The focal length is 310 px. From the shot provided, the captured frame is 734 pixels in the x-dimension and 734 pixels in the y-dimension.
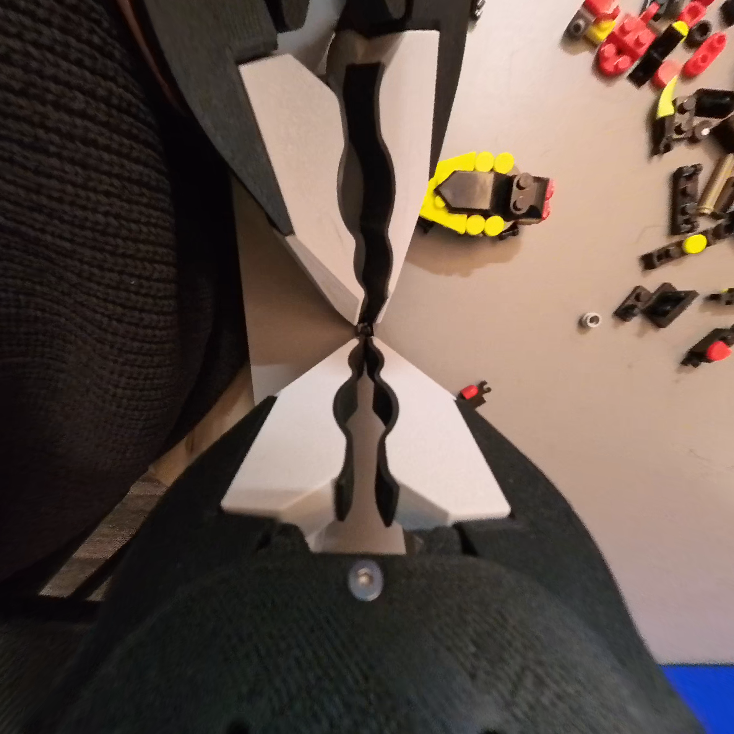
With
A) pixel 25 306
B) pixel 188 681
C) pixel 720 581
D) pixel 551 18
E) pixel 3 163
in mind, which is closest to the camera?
pixel 188 681

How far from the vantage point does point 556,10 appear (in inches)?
5.19

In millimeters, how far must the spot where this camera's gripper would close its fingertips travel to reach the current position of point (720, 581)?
252

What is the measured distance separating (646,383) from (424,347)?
4.62 inches

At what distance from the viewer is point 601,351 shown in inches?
6.28

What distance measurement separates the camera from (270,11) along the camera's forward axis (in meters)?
0.069

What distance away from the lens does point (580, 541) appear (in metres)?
0.059

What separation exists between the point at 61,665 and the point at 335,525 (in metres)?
0.143

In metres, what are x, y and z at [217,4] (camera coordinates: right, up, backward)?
(-0.030, 0.073, -0.062)

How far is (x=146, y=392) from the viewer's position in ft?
0.469

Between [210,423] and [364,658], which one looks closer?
[364,658]

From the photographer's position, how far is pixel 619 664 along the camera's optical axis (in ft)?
0.143

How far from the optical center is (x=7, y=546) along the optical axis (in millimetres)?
148

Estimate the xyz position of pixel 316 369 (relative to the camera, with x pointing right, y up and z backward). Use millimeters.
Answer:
(-18, -1, -108)

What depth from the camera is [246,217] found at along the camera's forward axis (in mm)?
156

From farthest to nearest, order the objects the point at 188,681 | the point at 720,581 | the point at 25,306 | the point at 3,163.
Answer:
1. the point at 720,581
2. the point at 25,306
3. the point at 3,163
4. the point at 188,681

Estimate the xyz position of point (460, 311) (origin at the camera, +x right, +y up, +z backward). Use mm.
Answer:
(48, 29, -160)

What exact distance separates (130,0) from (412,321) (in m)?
0.133

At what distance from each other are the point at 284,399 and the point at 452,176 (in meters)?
0.112

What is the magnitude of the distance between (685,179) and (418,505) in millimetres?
190

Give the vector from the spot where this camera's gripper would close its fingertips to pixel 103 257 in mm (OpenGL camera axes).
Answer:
(-93, 24, 44)

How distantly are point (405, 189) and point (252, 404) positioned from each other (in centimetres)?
17.9

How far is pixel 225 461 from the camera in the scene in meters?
0.075

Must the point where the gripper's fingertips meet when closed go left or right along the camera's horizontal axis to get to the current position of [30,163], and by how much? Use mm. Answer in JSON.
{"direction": "left", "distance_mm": 97}

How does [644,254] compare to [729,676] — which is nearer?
[644,254]

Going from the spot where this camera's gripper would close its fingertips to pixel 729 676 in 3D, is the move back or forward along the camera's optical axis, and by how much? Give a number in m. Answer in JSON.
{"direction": "forward", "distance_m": 0.032}

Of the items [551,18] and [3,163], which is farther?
[551,18]
